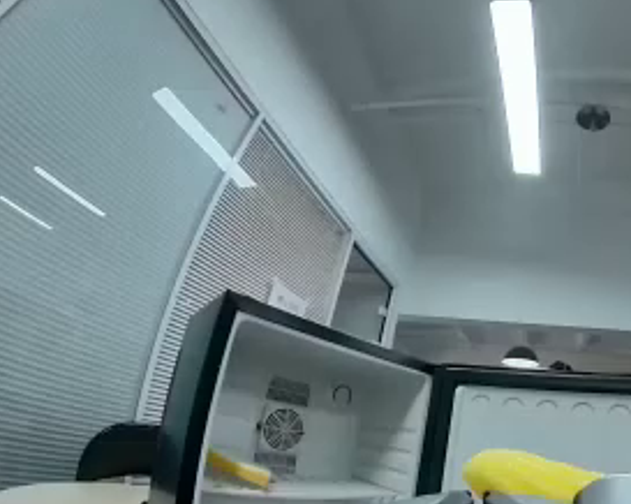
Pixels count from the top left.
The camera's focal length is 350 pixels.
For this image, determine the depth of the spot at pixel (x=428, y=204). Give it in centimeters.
360.8 centimeters
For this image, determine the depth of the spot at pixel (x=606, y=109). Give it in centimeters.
143.3 centimeters
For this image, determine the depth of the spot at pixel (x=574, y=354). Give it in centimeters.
278.2 centimeters
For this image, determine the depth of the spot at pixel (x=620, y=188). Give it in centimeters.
250.4 centimeters
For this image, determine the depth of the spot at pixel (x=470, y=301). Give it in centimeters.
288.6 centimeters
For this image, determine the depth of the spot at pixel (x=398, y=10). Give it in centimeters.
231.2 centimeters
